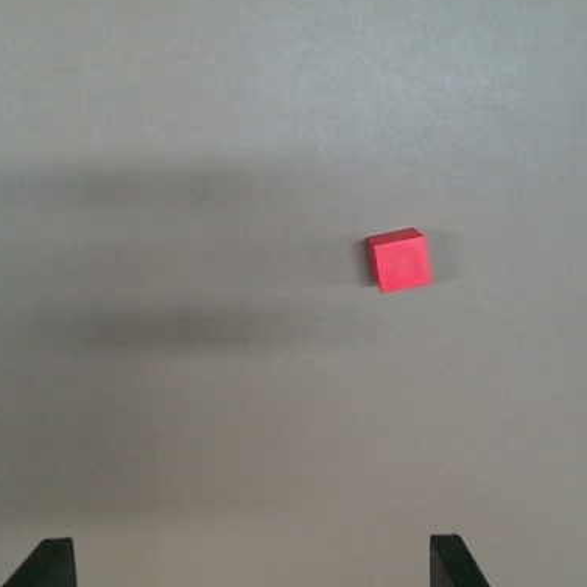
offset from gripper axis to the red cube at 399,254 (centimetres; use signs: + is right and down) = [8.7, -8.0]
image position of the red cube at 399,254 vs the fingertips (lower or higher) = higher
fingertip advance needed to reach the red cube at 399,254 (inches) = 10.5
